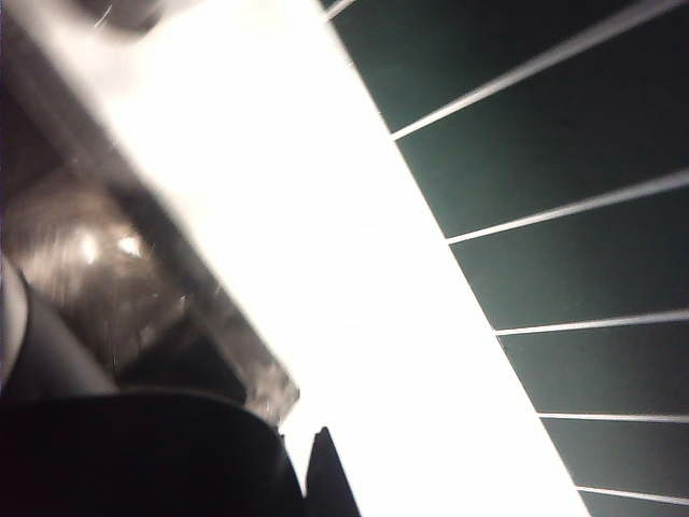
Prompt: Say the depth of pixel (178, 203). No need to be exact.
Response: 0.25 m

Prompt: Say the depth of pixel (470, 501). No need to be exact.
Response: 0.38 m

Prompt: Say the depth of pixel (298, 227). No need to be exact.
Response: 0.31 m

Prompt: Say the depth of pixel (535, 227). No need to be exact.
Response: 0.29 m

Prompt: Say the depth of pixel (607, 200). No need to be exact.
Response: 0.26 m

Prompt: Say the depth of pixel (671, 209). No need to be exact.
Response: 0.24 m

